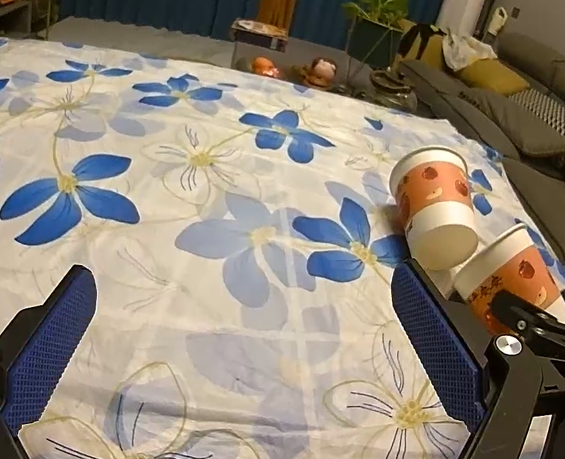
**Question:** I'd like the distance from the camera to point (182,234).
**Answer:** 24.1 cm.

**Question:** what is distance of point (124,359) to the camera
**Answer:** I'd estimate 16.6 cm.

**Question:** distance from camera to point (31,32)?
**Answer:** About 158.5 cm.

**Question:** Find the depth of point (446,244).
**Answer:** Roughly 25.8 cm from the viewpoint.

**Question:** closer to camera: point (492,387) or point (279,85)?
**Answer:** Point (492,387) is the nearer one.

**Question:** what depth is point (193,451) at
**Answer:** The depth is 14.4 cm.

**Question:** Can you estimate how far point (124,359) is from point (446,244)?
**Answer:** Roughly 21.9 cm in a straight line.

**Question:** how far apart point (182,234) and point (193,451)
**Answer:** They're about 14.0 cm apart.

